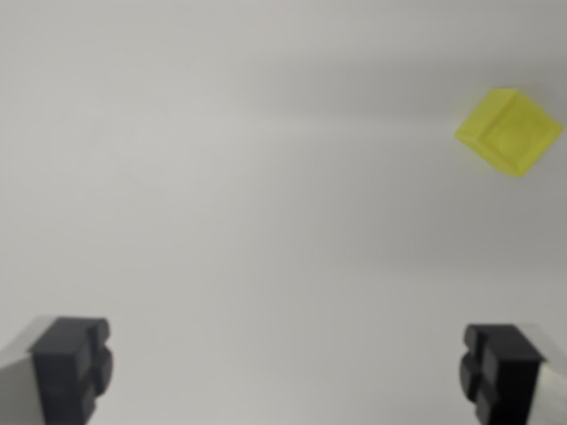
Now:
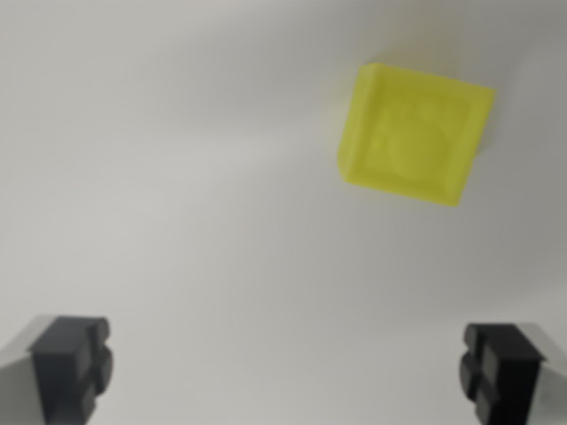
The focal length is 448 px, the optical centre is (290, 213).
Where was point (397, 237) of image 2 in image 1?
[464, 195]
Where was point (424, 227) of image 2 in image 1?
[482, 195]
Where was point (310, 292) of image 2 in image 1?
[400, 207]
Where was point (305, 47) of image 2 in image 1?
[467, 66]
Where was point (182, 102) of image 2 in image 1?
[386, 66]
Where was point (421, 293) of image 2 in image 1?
[461, 234]
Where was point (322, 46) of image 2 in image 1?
[476, 70]
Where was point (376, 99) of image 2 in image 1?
[508, 106]
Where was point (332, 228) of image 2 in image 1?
[431, 174]
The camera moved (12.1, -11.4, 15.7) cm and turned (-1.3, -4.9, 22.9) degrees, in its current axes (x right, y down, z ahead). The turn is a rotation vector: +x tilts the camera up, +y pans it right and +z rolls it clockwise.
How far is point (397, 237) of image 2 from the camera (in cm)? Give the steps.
In image 1: (464, 195)
Lens distortion: small
With the camera's turn undone = (464, 195) rotated by (1.3, 4.9, -22.9) degrees = (485, 108)
Parallax in y = 108 - 237 = -129 px
Pixels from centre = 108 - 213 = -105 px
Depth = (focal length * move down - pixels from centre * move ahead) / parallax = (448 * (-11.4) - (-105) * 15.7) / (-129) = (-5107.2 - (-1648.5)) / (-129) = -3458.7 / (-129) = 26.8 cm
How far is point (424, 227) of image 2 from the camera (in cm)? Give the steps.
In image 1: (482, 195)
Lens distortion: small
With the camera's turn undone = (482, 195) rotated by (1.3, 4.9, -22.9) degrees = (503, 100)
Parallax in y = 100 - 227 = -127 px
Pixels from centre = 100 - 213 = -113 px
Depth = (focal length * move down - pixels from centre * move ahead) / parallax = (448 * (-11.4) - (-113) * 15.7) / (-127) = (-5107.2 - (-1774.1)) / (-127) = -3333.1 / (-127) = 26.2 cm
